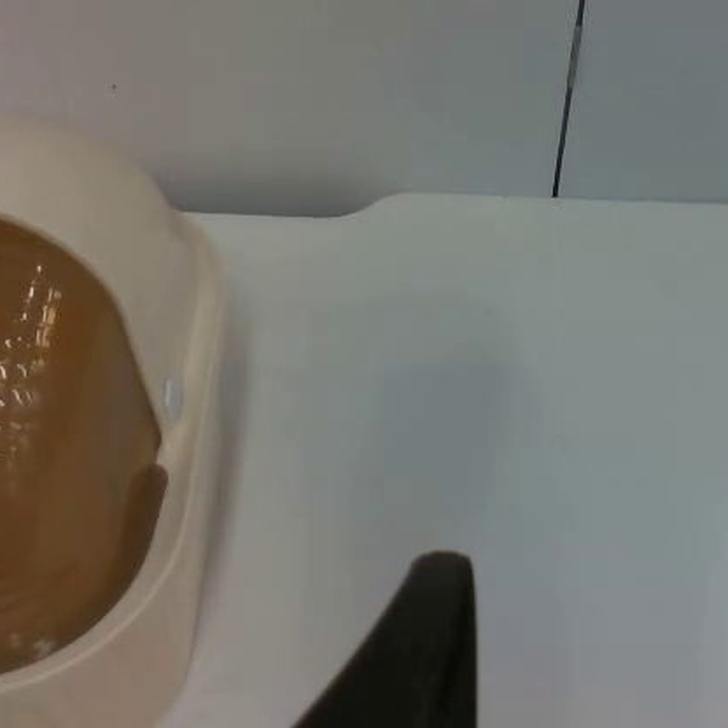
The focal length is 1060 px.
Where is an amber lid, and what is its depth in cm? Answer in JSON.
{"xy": [62, 478], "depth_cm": 38.1}
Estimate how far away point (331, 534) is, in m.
0.57
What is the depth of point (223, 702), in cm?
50.6
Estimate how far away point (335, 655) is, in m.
0.52
